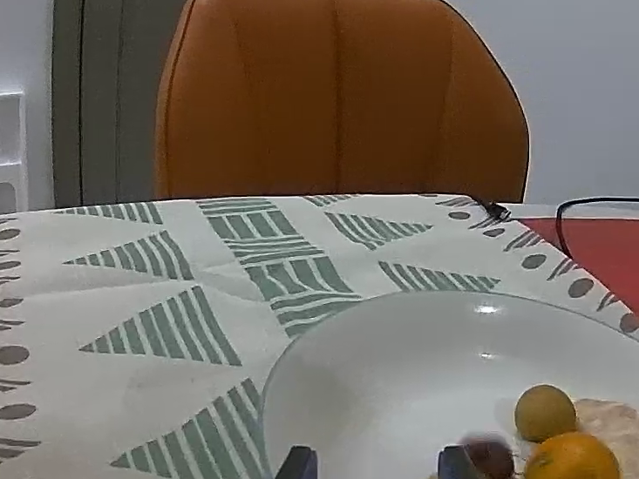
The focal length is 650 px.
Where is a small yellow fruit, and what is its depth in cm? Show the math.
Position in the image: (543, 412)
Edges: (514, 422), (572, 401)
Size in pixels = √((572 - 514)² + (422 - 401)²) = 62 px
Physical size ≈ 2.7 cm
Distance from the camera = focal length × physical size / size in pixels = 650 × 2.7 / 62 = 28.3 cm
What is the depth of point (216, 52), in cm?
61.5
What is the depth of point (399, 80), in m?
0.769
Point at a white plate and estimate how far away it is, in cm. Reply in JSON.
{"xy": [393, 377], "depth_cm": 28.8}
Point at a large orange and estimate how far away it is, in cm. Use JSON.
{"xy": [572, 463], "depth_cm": 23.0}
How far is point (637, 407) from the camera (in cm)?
29.0
